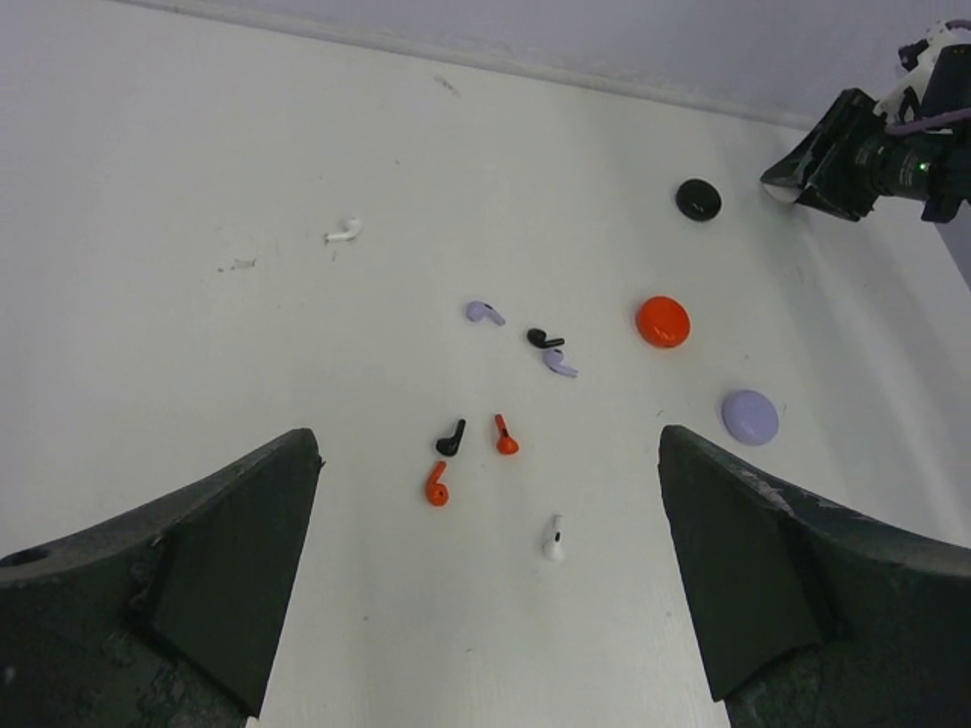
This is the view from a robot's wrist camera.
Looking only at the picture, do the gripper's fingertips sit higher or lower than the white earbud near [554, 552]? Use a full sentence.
In the picture, the gripper's fingertips appear higher than the white earbud near [554, 552].
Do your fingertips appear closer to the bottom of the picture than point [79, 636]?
No.
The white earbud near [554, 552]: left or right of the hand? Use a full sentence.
Aligning the TCP with the white earbud near [554, 552] requires a shift to the right.
